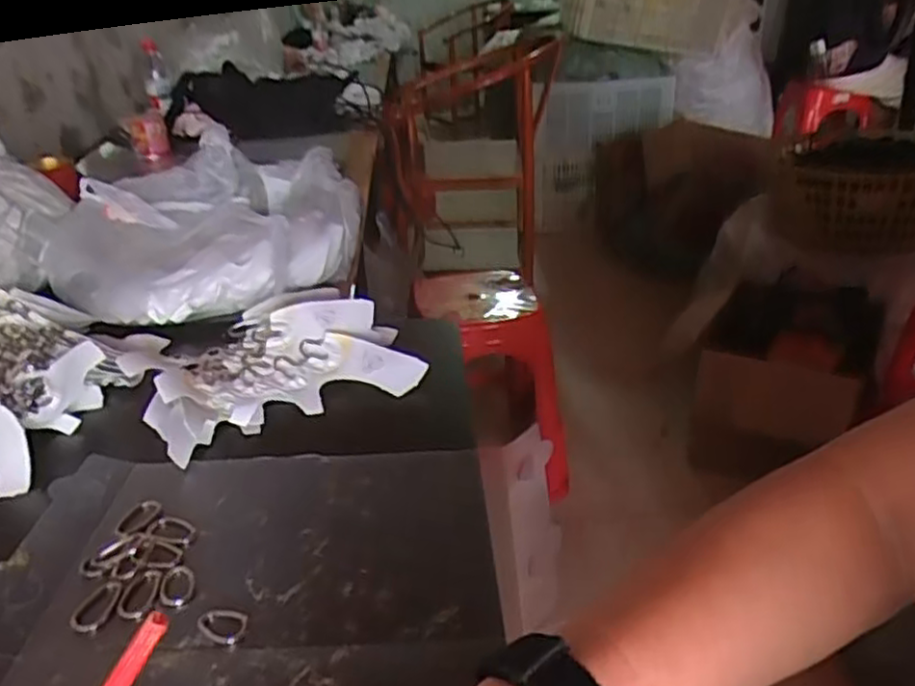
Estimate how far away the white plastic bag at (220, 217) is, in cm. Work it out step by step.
Opposite edges: (45, 274), (355, 185)
Physical size ≈ 35.6 cm
Apparent size = √((355 − 45)² + (274 − 185)²) = 323 px
Focal length ≈ 710 px
Depth = focal length × physical size ÷ apparent size = 710 × 35.6 ÷ 323 = 78.3 cm
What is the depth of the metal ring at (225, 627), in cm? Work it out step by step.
Opposite edges: (197, 625), (247, 625)
Physical size ≈ 2.8 cm
Apparent size = 247 − 197 = 50 px
Depth = focal length × physical size ÷ apparent size = 710 × 2.8 ÷ 50 = 39.8 cm
